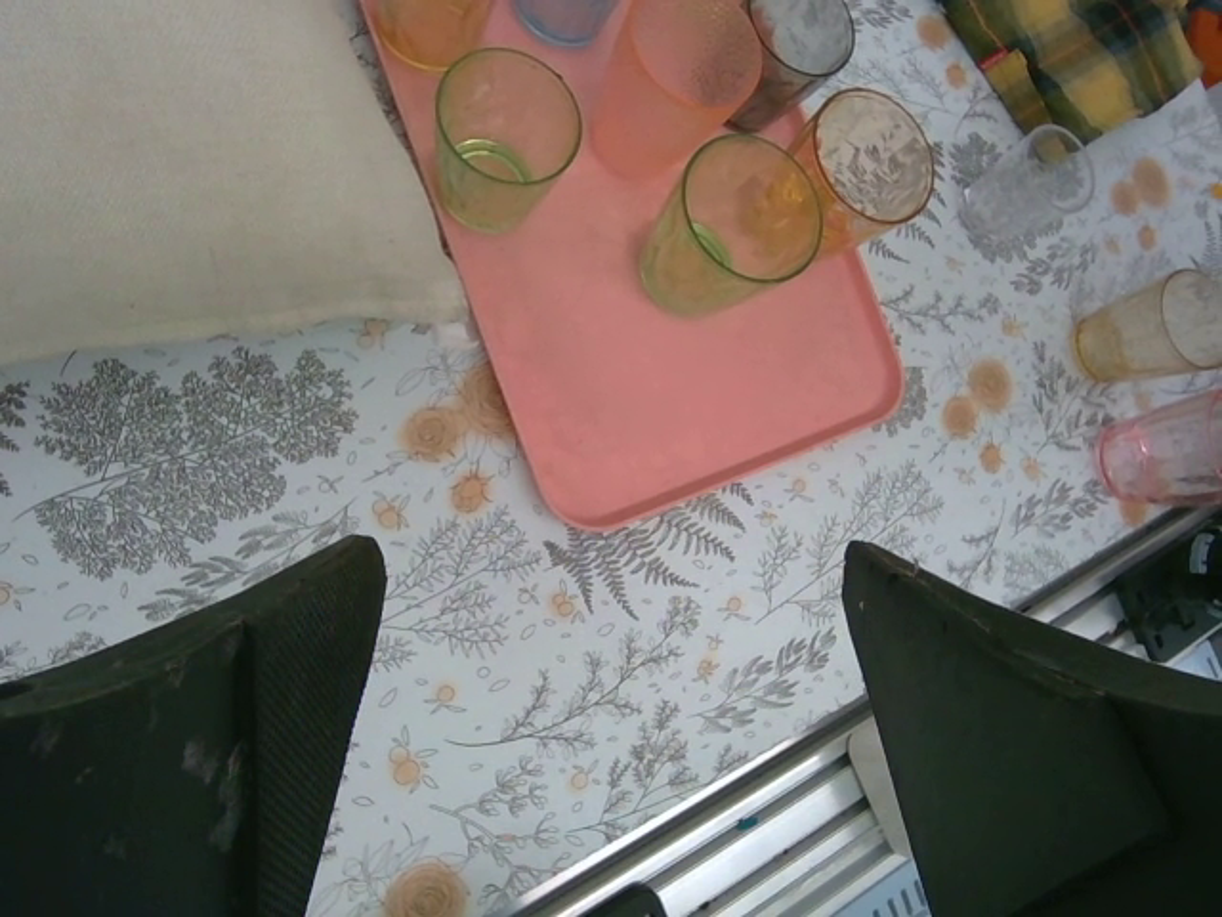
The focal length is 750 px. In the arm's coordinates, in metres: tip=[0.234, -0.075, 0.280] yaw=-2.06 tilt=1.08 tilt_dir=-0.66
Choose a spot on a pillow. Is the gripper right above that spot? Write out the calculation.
Pillow: pixel (210, 176)
Going straight down, the gripper lands at: (459, 581)
Gap right in the image ≈ -0.113 m
Gap up in the image ≈ 0.149 m
Image right, in the arm's axes = (cos(yaw), sin(yaw)) = (cos(-2.06), sin(-2.06)) = (-0.470, -0.883)
Image up, in the arm's axes = (-sin(yaw), cos(yaw)) = (0.883, -0.470)
Move = gap right × image right + gap up × image up = -0.113 × (-0.470, -0.883) + 0.149 × (0.883, -0.470) = (0.185, 0.030) m
Target = tip + move = (0.234, -0.075) + (0.185, 0.030) = (0.419, -0.045) m
Distance to move = √(0.185² + 0.030²) = 0.187 m
Lined up (within 0.02 m)? 0.187 ≥ 0.02, so no
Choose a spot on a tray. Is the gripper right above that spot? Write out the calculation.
Tray: pixel (642, 409)
Going straight down, the gripper lands at: (459, 581)
Gap right in the image ≈ 0.106 m
Gap up in the image ≈ 0.104 m
Image right, in the arm's axes = (cos(yaw), sin(yaw)) = (cos(-2.06), sin(-2.06)) = (-0.470, -0.883)
Image up, in the arm's axes = (-sin(yaw), cos(yaw)) = (0.883, -0.470)
Move = gap right × image right + gap up × image up = 0.106 × (-0.470, -0.883) + 0.104 × (0.883, -0.470) = (0.042, -0.142) m
Target = tip + move = (0.234, -0.075) + (0.042, -0.142) = (0.276, -0.217) m
Distance to move = √(0.042² + (-0.142)²) = 0.148 m
Lined up (within 0.02 m)? 0.148 ≥ 0.02, so no
